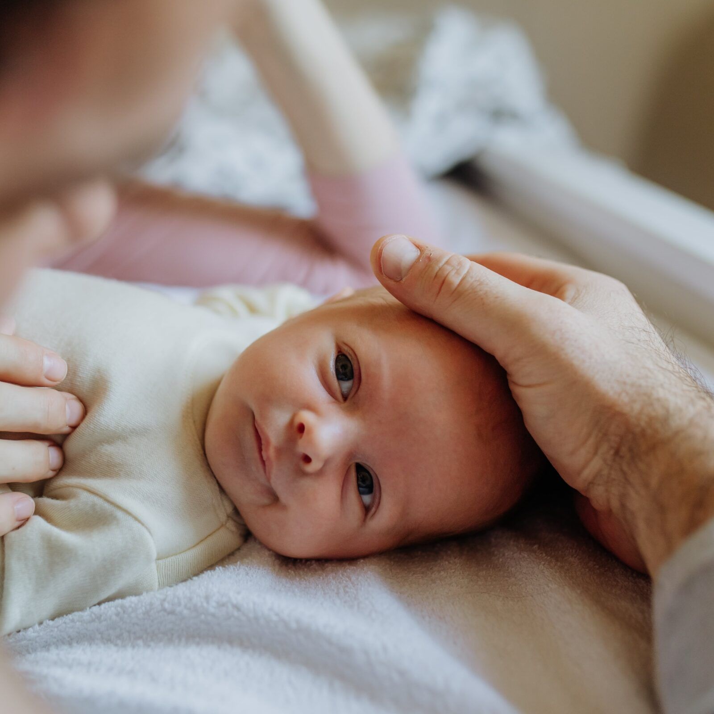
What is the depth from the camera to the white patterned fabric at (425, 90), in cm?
86.4
